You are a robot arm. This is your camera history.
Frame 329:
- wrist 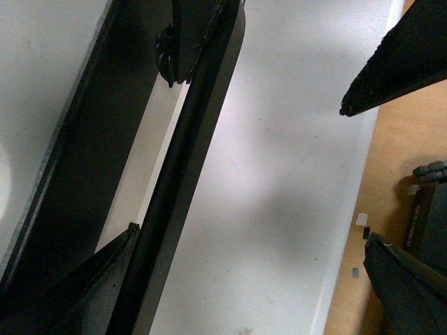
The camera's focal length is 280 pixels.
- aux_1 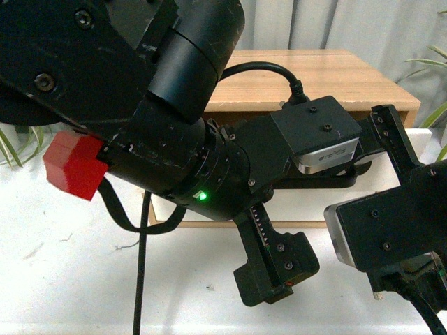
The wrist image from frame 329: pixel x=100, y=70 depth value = 3.5 inches
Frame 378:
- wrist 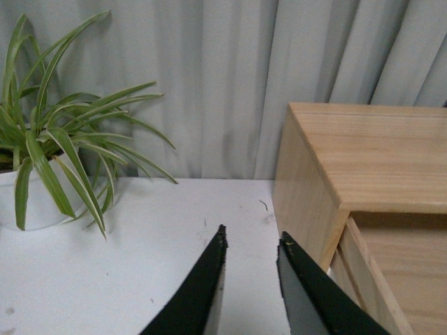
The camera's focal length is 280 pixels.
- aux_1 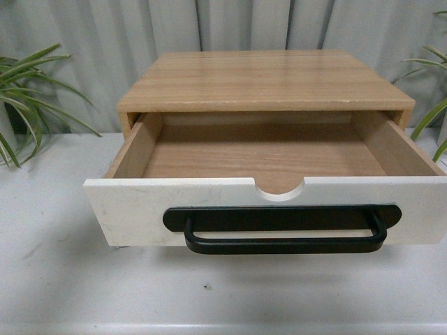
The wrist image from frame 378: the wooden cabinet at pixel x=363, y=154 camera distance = 12.6 inches
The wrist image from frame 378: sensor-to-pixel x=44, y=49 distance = 18.3 inches
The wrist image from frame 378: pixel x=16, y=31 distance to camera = 17.4 inches
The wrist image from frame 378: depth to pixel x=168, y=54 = 18.6 inches
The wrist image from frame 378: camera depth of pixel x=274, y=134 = 21.6 inches
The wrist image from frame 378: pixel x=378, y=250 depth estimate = 12.0 inches
